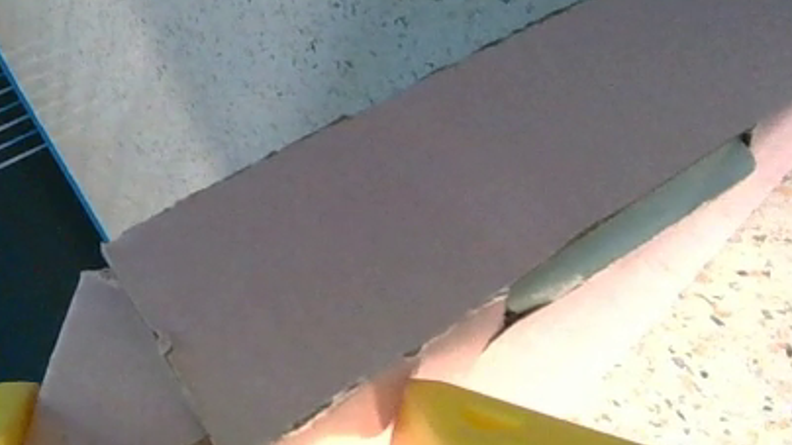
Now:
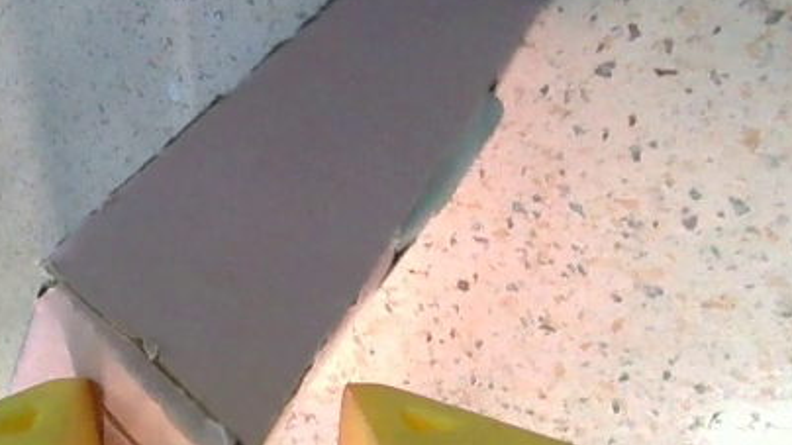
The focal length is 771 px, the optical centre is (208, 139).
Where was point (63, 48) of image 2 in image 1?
[232, 95]
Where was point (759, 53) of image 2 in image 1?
out of view
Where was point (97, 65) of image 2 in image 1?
[272, 105]
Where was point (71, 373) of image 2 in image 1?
moved
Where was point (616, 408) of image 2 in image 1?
out of view
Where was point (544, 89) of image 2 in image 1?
out of view
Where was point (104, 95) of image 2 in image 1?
[289, 134]
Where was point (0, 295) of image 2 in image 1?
hidden
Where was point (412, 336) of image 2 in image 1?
[762, 351]
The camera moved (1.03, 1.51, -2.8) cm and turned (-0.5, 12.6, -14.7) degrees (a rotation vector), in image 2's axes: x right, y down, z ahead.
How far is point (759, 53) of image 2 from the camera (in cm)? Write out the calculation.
In image 1: out of view, so can't triangulate
Depth: about 13.6 cm
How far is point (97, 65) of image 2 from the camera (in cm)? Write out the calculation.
In image 1: (272, 105)
Lens distortion: small
With the camera's turn undone = (272, 105) rotated by (0.5, -12.6, 14.7) degrees = (111, 94)
Disparity in y = 94 - 65 = 29 px
Pixels from centre = 94 - 139 = -45 px
Depth = (focal length * move down - pixels from centre * move ahead) / disparity = (771 * 1.51 - (-45) * (-2.8)) / 29 = (1164.21 - 126) / 29 = 1038.21 / 29 = 35.8 cm
